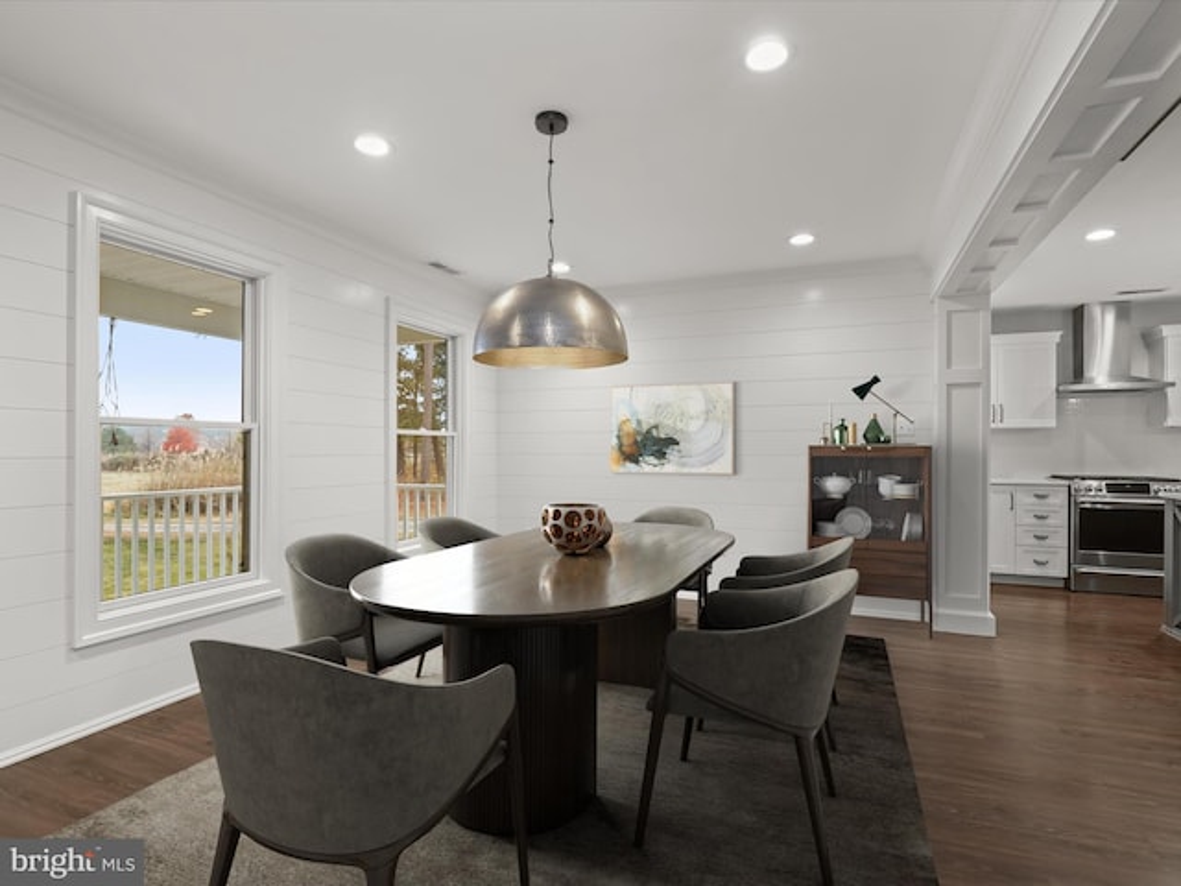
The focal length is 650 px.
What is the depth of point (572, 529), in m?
2.64
